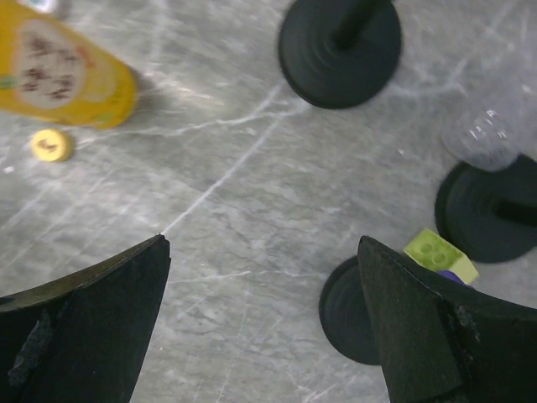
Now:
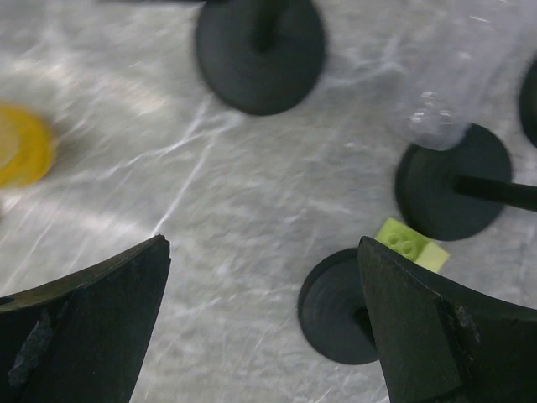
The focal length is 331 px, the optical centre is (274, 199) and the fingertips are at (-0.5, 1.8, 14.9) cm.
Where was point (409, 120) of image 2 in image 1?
[466, 135]
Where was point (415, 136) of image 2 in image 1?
[466, 154]
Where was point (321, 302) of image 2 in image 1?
[345, 296]
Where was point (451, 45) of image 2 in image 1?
[517, 77]
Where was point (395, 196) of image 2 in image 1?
[434, 208]
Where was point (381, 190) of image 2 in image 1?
[423, 200]
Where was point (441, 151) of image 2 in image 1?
[490, 172]
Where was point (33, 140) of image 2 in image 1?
[124, 87]
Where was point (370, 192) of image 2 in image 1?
[412, 200]
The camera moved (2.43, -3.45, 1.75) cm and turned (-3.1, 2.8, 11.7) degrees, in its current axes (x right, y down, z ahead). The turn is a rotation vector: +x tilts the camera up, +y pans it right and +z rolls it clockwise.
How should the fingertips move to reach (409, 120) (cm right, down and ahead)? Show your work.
Match in image 1: (466, 135)
Lens distortion: small
Without the rotation = (466, 135) rotated by (3.1, -2.8, -11.7) degrees = (429, 82)
Disparity in y = 82 - 120 = -38 px
Pixels from centre = 82 - 199 = -117 px
Depth = (focal length * move down - pixels from centre * move ahead) / disparity = (331 * (-3.45) - (-117) * 1.75) / (-38) = (-1141.95 - (-204.75)) / (-38) = -937.2 / (-38) = 24.7 cm
Right of the camera = (x - centre x) * depth / focal length = (409 - 274) * 24.7 / 331 = 10.1 cm
Down from the camera = (y - centre y) * depth / focal length = (120 - 199) * 24.7 / 331 = -5.9 cm
Offset = (right, down, depth) - fingertips = (10.1, -5.9, 24.7) - (-0.5, 1.8, 14.9) = (10.6, -7.7, 9.8) cm
If I closed now, would that point be between the fingertips? no
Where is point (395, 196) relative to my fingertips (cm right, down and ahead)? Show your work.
Match in image 1: (434, 208)
Lens distortion: small
Without the rotation = (434, 208) rotated by (3.1, -2.8, -11.7) degrees = (412, 160)
Disparity in y = 160 - 196 = -36 px
Pixels from centre = 160 - 199 = -39 px
Depth = (focal length * move down - pixels from centre * move ahead) / disparity = (331 * (-3.45) - (-39) * 1.75) / (-36) = (-1141.95 - (-68.25)) / (-36) = -1073.7 / (-36) = 29.8 cm
Right of the camera = (x - centre x) * depth / focal length = (395 - 274) * 29.8 / 331 = 10.9 cm
Down from the camera = (y - centre y) * depth / focal length = (196 - 199) * 29.8 / 331 = -0.3 cm
Offset = (right, down, depth) - fingertips = (10.9, -0.3, 29.8) - (-0.5, 1.8, 14.9) = (11.4, -2.1, 14.9) cm
If I closed now, would that point be between the fingertips? no
